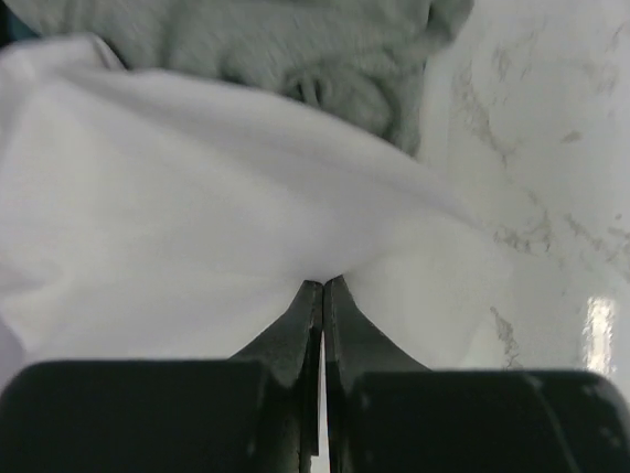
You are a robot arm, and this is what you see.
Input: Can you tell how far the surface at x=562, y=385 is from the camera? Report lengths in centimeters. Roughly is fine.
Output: I'd estimate 3 cm.
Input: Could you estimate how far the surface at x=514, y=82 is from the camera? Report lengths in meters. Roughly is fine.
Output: Roughly 0.29 m.
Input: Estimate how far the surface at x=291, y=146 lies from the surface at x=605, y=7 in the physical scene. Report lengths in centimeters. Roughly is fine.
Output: That's roughly 25 cm.
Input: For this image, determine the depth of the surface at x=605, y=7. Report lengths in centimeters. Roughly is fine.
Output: It's about 28 cm away.
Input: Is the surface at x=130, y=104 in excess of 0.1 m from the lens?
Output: yes
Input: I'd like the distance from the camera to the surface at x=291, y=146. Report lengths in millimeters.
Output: Estimated at 180 mm.
